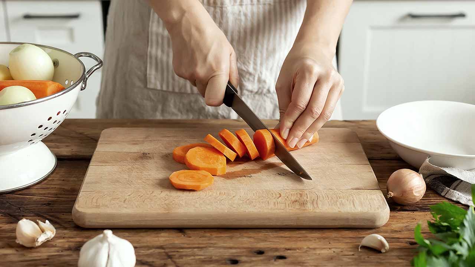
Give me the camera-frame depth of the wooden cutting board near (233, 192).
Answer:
Depth: 95.3cm.
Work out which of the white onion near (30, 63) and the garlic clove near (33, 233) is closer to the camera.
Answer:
The garlic clove.
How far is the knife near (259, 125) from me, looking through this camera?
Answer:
Maybe 109.0cm.
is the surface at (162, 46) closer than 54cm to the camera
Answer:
no
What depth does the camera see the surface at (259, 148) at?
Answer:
Looks like 104.8cm.
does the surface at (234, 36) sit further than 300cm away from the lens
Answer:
no
